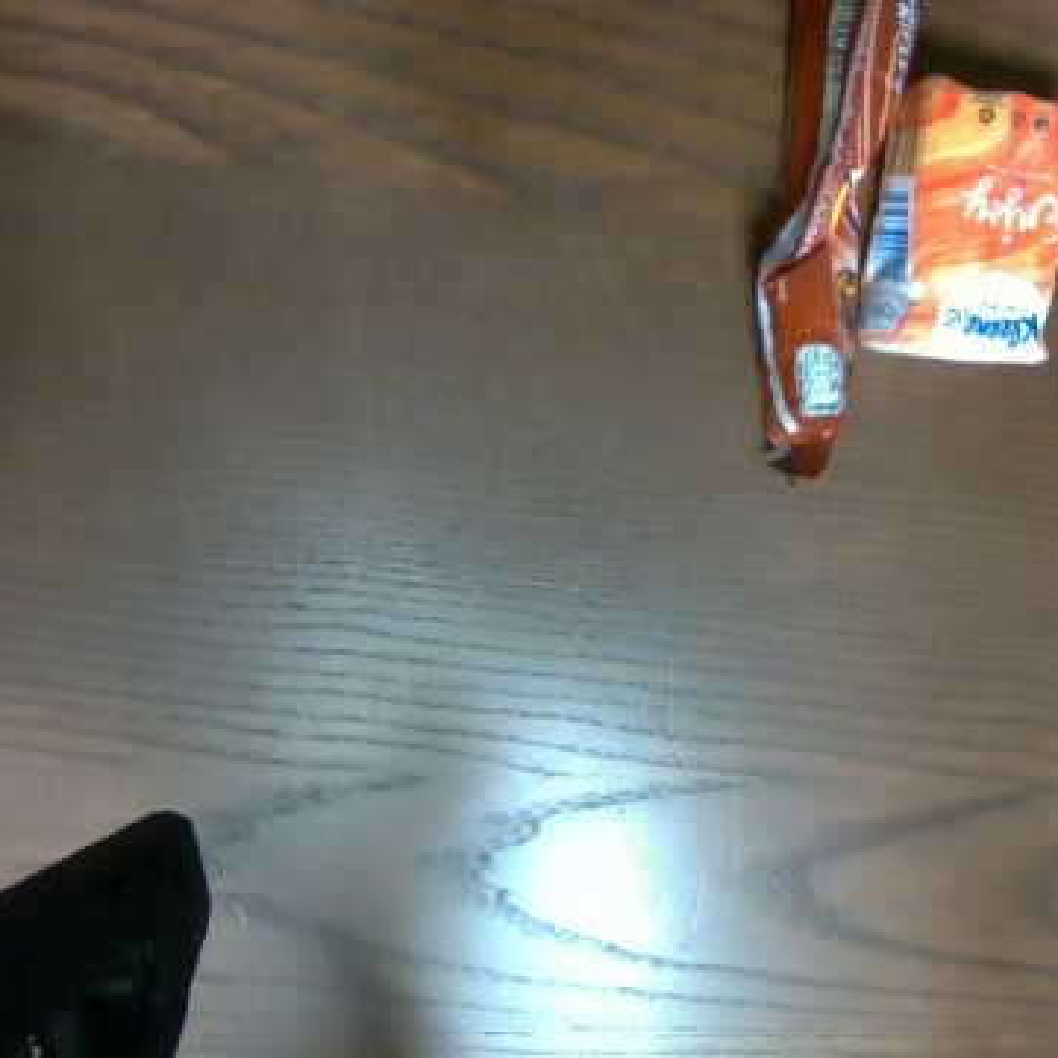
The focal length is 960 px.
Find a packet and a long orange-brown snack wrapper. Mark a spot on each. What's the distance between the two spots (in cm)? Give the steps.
Packet: at (985, 157), depth ~ 25.7 cm
Long orange-brown snack wrapper: at (821, 204), depth ~ 25.2 cm
Difference across the image ~ 4.8 cm
Depth difference = 25.7 - 25.2 = 0.5 cm
Distance = sqrt(difference across the image**2 + depth difference**2) = sqrt(4.8**2 + 0.5**2) = 4.8 cm
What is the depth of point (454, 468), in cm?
28.8
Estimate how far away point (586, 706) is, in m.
0.31
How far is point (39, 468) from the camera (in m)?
0.27
